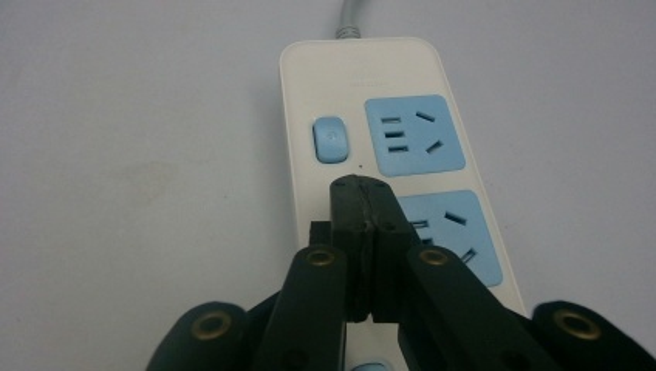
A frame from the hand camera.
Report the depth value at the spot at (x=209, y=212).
Around 14.0 centimetres.
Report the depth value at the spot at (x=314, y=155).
Around 12.1 centimetres.
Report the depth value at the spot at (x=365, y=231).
Around 7.6 centimetres.
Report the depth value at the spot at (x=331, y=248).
Around 7.2 centimetres.
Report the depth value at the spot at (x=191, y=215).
Around 13.8 centimetres.
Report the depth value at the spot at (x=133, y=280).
Around 12.7 centimetres.
